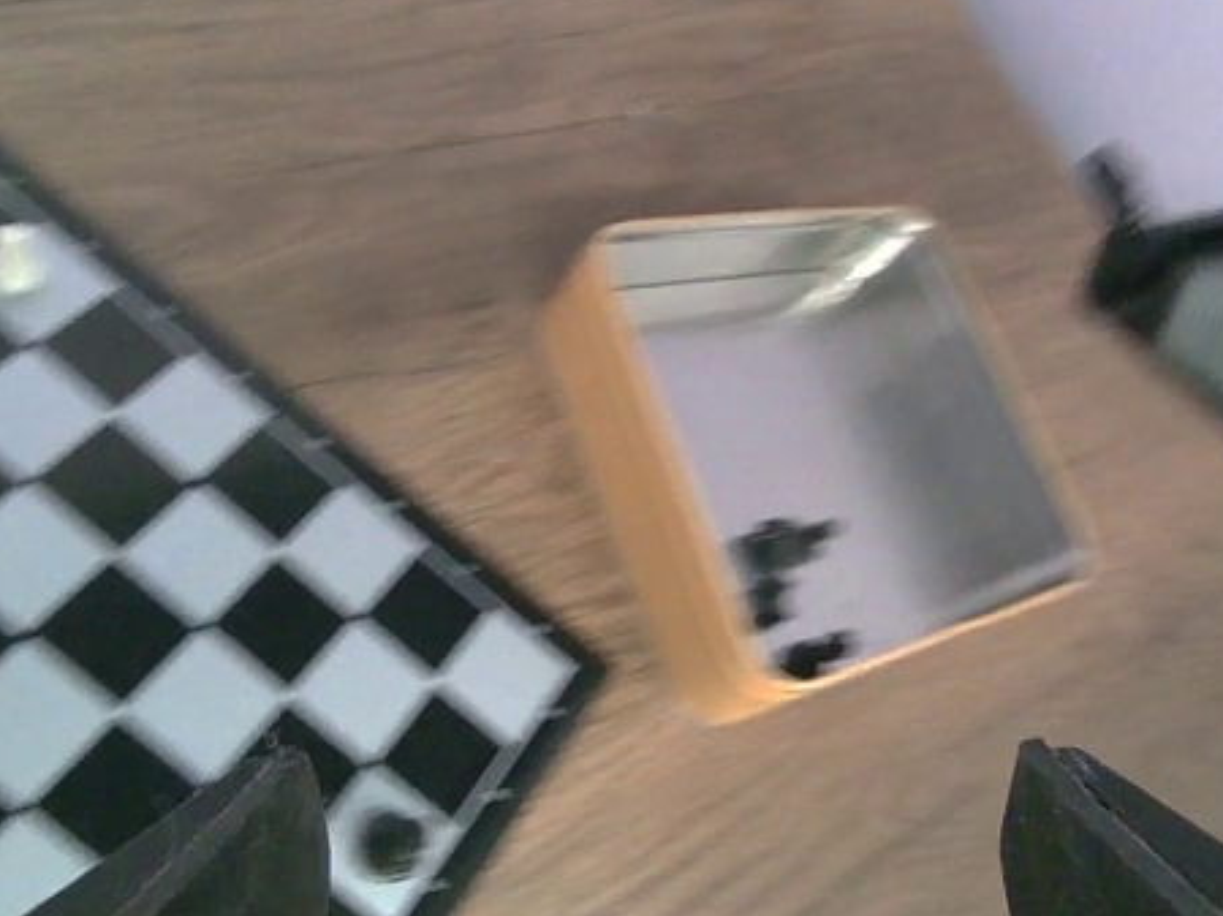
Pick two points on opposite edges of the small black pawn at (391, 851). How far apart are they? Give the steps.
Physical span ~ 1.8 cm
Edge pixels: (391, 811), (391, 879)
Apparent span = 879 - 811 = 68 px
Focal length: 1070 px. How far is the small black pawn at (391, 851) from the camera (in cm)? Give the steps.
Depth = focal length * physical span / apparent span = 1070 * 1.8 / 68 = 28.3 cm
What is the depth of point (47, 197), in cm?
34.3
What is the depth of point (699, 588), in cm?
35.8
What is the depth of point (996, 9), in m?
0.74
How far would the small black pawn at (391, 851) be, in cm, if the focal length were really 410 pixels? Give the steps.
Depth = focal length * physical span / apparent span = 410 * 1.8 / 68 = 10.9 cm
